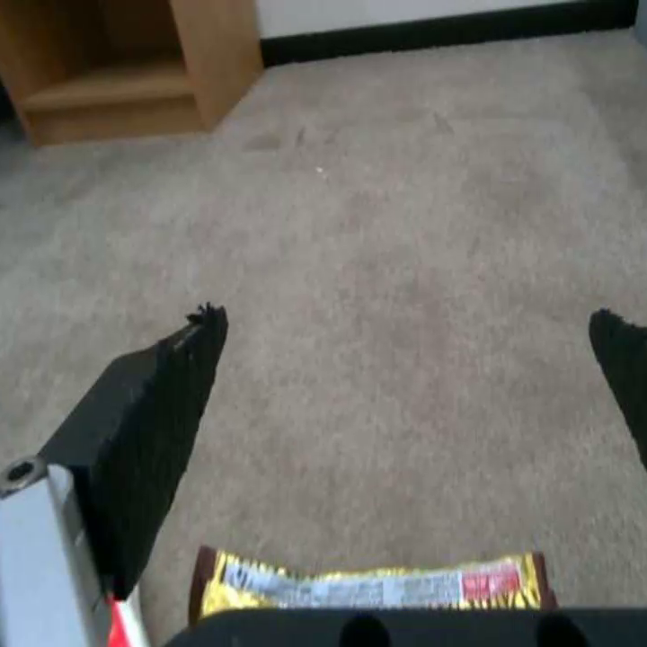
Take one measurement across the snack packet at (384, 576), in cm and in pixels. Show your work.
Physical size ≈ 20.6 cm
Edge pixels: (192, 585), (544, 570)
Size in the image = √((544 - 192)² + (585 - 570)²) = 352 px
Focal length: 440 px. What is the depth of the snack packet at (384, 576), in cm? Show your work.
Depth = focal length × physical size / size in the image = 440 × 20.6 / 352 = 25.8 cm
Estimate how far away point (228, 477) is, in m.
0.338
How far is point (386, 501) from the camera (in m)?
0.310
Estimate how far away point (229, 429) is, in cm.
36.8
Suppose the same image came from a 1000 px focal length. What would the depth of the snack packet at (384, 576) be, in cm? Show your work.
Depth = focal length × physical size / size in the image = 1000 × 20.6 / 352 = 58.5 cm
